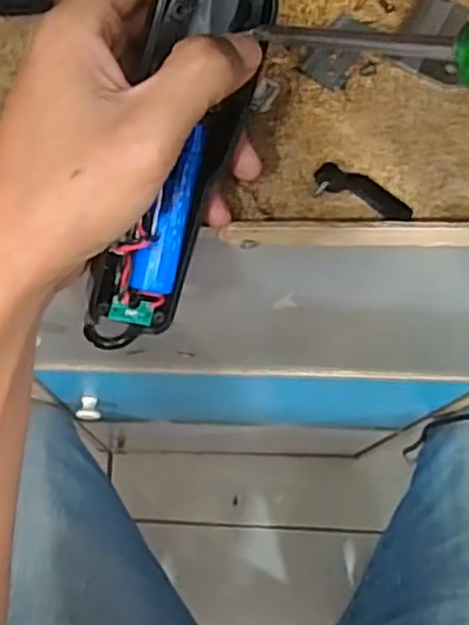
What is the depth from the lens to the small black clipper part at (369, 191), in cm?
30.9
